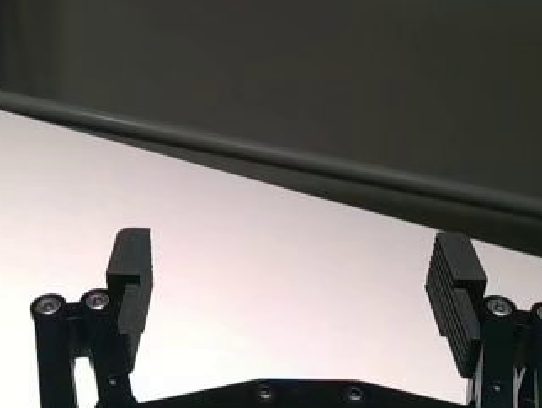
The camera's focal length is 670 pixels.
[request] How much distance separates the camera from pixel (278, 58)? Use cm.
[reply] approximately 86.6 cm
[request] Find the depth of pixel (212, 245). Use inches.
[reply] approximately 14.3 in
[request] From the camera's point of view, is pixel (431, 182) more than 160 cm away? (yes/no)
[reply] no
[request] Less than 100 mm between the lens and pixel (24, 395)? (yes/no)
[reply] no
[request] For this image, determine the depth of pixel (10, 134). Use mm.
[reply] approximately 426 mm
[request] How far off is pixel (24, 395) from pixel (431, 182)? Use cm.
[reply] approximately 59.9 cm
